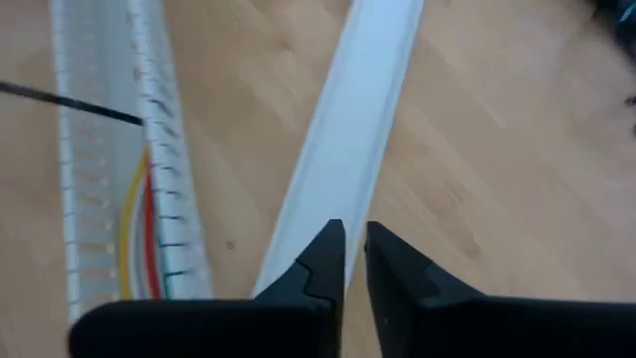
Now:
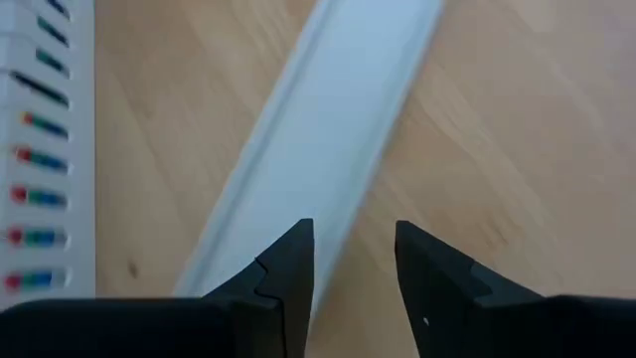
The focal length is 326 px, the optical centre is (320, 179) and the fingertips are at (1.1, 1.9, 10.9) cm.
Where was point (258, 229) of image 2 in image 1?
[311, 216]
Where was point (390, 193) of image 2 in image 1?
[392, 178]
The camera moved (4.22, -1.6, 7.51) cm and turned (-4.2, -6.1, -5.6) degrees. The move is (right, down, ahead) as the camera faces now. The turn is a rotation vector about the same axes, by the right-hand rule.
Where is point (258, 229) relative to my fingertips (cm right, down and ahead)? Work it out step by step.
Match in image 1: (311, 216)
Lens distortion: small
Corrected for the turn = (311, 216) rotated by (4.2, 6.1, 5.6) degrees = (343, 193)
Disparity in x = 343 - 258 = 85 px
Pixels from centre = 343 - 320 = 23 px
Depth = (focal length * move right - pixels from centre * move ahead) / disparity = (326 * 4.22 - 23 * 7.51) / 85 = (1375.72 - 172.73) / 85 = 1202.99 / 85 = 14.2 cm
Right of the camera = (x - centre x) * depth / focal length = (258 - 320) * 14.2 / 326 = -2.7 cm
Down from the camera = (y - centre y) * depth / focal length = (229 - 179) * 14.2 / 326 = 2.2 cm
From the fingertips = (right, down, depth) - fingertips = (-2.7, 2.2, 14.2) - (1.1, 1.9, 10.9) = (-3.8, 0.3, 3.3) cm
Between the fingers? no
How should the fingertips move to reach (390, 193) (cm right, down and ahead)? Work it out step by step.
Match in image 1: (392, 178)
Lens distortion: small
Corrected for the turn = (392, 178) rotated by (4.2, 6.1, 5.6) degrees = (431, 163)
Disparity in x = 431 - 390 = 41 px
Pixels from centre = 431 - 320 = 111 px
Depth = (focal length * move right - pixels from centre * move ahead) / disparity = (326 * 4.22 - 111 * 7.51) / 41 = (1375.72 - 833.61) / 41 = 542.11 / 41 = 13.2 cm
Right of the camera = (x - centre x) * depth / focal length = (390 - 320) * 13.2 / 326 = 2.8 cm
Down from the camera = (y - centre y) * depth / focal length = (193 - 179) * 13.2 / 326 = 0.6 cm
From the fingertips = (right, down, depth) - fingertips = (2.8, 0.6, 13.2) - (1.1, 1.9, 10.9) = (1.7, -1.3, 2.3) cm
Between the fingers? no
